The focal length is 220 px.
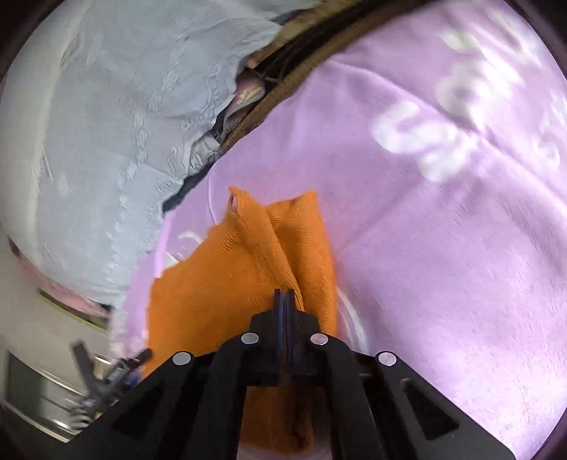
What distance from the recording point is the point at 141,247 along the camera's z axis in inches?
25.29

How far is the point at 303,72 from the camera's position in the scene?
0.323 m

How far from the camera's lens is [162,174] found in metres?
0.488

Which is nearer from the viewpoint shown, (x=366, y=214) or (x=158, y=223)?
(x=366, y=214)

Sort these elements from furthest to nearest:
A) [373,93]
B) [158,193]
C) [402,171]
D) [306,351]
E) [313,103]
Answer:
[158,193] > [313,103] > [373,93] > [402,171] > [306,351]

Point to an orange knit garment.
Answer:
(245,268)

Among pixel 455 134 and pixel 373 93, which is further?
pixel 373 93

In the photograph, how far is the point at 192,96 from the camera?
13.33 inches

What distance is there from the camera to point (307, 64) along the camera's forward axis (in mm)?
313

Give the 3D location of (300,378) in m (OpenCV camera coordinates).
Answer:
(0.005, 0.046, 0.062)

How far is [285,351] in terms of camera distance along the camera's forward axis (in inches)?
2.88

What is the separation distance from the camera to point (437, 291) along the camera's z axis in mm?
69

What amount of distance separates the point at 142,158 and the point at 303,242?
1.761 feet

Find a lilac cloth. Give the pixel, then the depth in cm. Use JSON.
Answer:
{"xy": [442, 247], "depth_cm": 7.4}

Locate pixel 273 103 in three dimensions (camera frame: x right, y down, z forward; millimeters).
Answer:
(-22, -268, 368)

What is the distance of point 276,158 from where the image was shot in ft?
0.633

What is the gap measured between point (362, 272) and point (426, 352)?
5.1cm

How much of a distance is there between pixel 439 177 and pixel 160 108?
19.87 inches

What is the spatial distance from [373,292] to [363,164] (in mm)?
78
